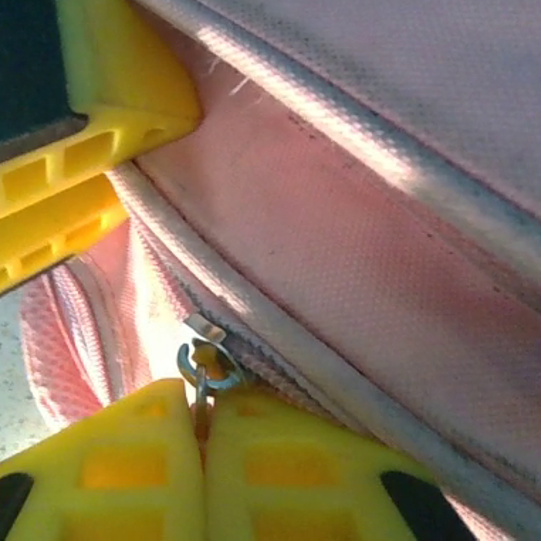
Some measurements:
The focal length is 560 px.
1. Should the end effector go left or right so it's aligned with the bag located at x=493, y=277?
right
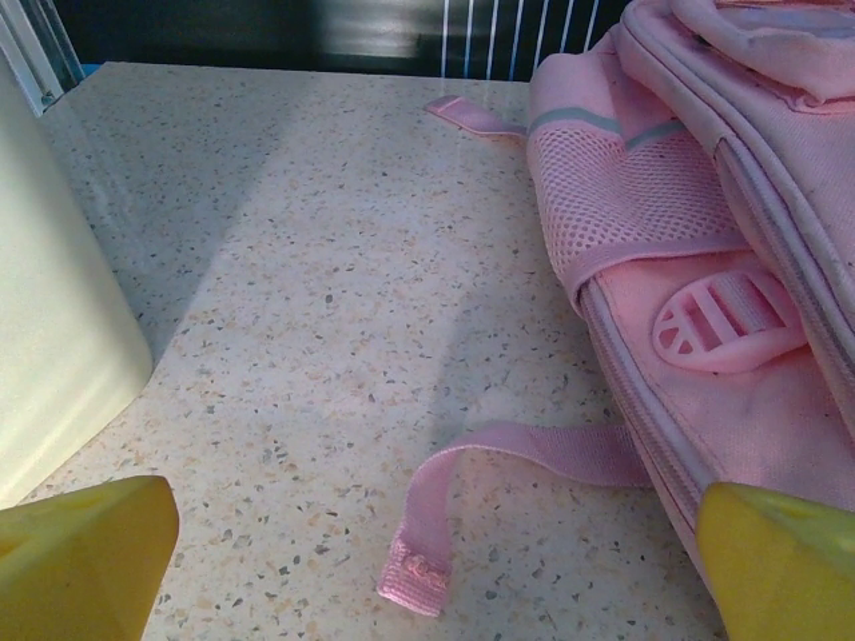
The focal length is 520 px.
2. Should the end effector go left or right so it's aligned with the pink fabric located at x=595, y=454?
right
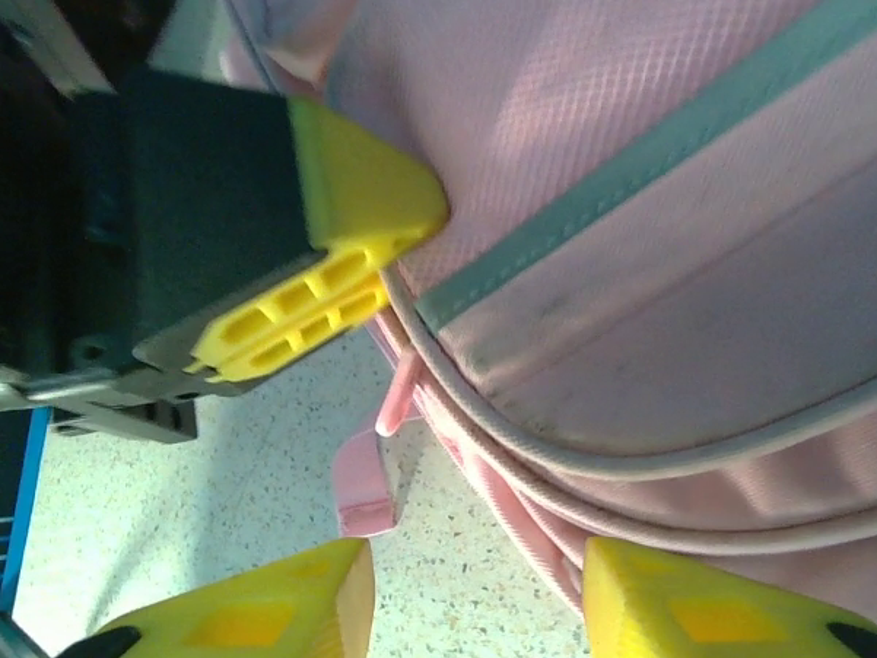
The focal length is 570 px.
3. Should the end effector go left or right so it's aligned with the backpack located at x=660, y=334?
right
